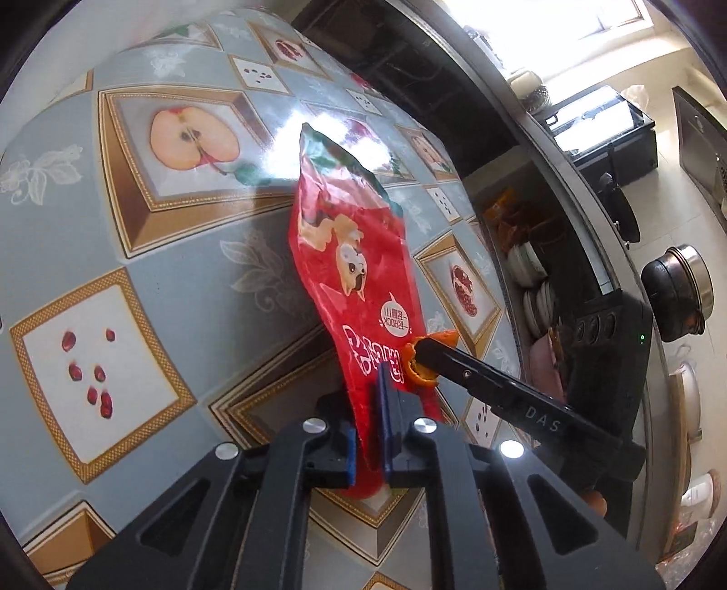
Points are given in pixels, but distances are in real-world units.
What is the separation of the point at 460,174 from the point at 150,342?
1287mm

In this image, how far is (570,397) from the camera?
15.6 centimetres

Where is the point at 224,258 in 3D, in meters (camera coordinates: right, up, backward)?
(-0.069, 0.023, -0.126)

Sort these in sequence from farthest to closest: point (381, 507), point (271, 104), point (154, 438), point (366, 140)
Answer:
1. point (366, 140)
2. point (271, 104)
3. point (381, 507)
4. point (154, 438)

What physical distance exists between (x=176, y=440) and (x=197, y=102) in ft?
0.697

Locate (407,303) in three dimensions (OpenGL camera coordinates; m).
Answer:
(0.032, 0.002, -0.198)

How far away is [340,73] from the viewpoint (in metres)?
0.354

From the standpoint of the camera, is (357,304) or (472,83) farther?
(472,83)

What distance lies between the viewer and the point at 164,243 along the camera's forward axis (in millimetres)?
104

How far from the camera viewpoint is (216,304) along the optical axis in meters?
0.116

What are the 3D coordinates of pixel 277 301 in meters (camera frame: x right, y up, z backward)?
(-0.044, 0.002, -0.140)

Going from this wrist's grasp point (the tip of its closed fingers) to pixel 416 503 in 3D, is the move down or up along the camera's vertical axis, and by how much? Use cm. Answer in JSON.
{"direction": "down", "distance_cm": 9.6}

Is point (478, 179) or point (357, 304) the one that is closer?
point (357, 304)

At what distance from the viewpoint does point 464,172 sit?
42.79 inches

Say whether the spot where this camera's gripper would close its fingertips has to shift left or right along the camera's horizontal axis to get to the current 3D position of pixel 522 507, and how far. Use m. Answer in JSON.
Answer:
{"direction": "right", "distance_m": 0.037}

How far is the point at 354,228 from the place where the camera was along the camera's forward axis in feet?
0.563

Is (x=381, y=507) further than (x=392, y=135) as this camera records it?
No

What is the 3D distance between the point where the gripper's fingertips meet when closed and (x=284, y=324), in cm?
4.8

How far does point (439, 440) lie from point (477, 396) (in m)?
0.081

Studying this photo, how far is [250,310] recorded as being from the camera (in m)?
0.127

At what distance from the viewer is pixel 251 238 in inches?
5.56

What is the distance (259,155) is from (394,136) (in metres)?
0.276

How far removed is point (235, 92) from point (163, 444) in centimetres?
25.1

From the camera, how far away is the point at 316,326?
0.498ft

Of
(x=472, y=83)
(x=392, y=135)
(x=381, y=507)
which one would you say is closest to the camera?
(x=381, y=507)

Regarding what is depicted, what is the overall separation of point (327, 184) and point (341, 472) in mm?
156

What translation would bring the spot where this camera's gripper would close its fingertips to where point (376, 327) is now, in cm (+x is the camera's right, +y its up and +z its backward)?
(0.8, 2.2, -3.3)
